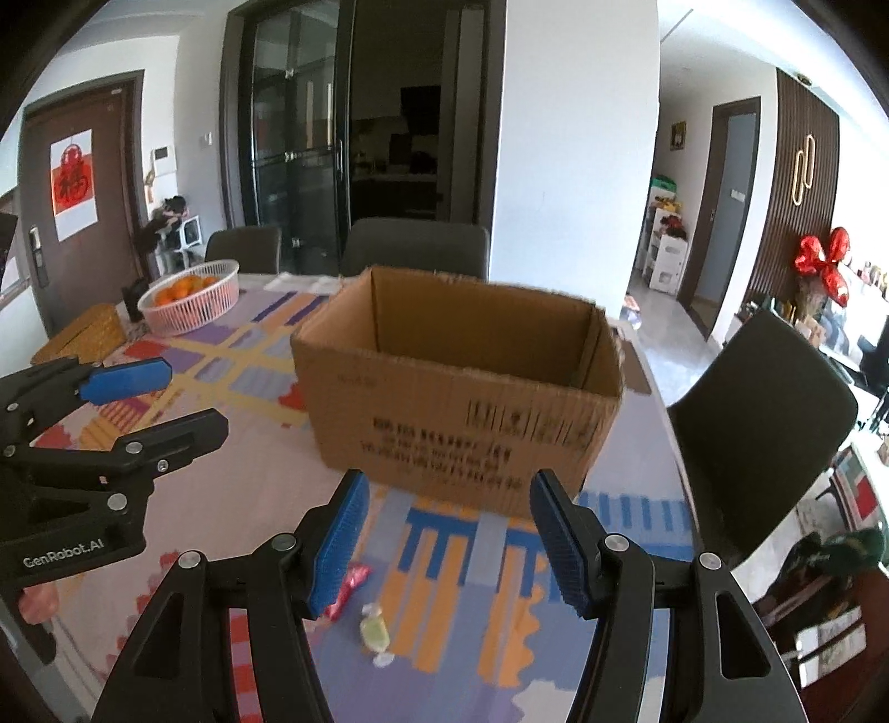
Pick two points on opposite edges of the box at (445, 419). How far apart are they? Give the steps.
Real span ≈ 20.2 cm
Edge pixels: (429, 495), (475, 280)
Span in pixels = √((475 − 429)² + (495 − 280)²) = 220 px
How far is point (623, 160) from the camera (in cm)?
96.3
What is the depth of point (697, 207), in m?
2.31
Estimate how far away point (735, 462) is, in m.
0.49
